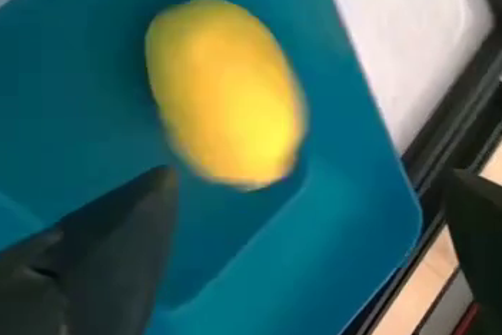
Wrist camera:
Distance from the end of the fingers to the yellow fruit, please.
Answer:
~44 mm
